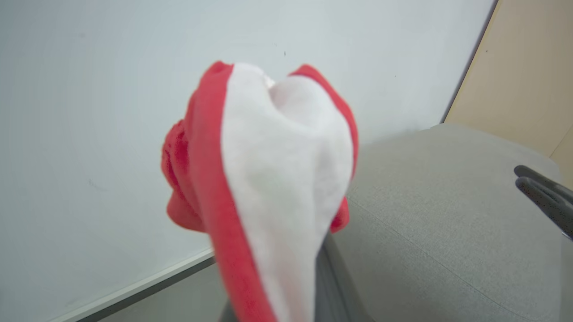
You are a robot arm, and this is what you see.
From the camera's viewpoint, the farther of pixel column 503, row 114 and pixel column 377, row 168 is pixel column 503, row 114.
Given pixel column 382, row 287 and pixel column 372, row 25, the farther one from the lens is pixel column 372, row 25.
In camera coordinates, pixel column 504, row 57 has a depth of 1015 mm.
